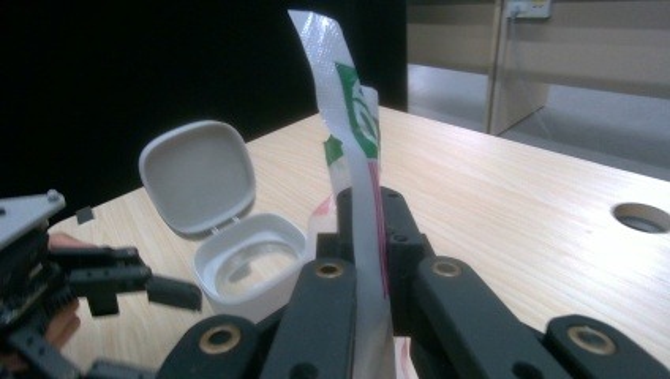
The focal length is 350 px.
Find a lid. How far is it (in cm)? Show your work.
Pixel: (196, 169)
Edges: (151, 200), (247, 152)
Apparent size = sqrt((247 - 151)**2 + (200 - 152)**2) = 107 px
Physical size ~ 7.3 cm
Depth = focal length * physical size / apparent size = 350 * 7.3 / 107 = 23.9 cm
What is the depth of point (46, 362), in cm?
18.3
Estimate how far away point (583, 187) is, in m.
0.40
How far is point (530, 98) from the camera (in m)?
1.94
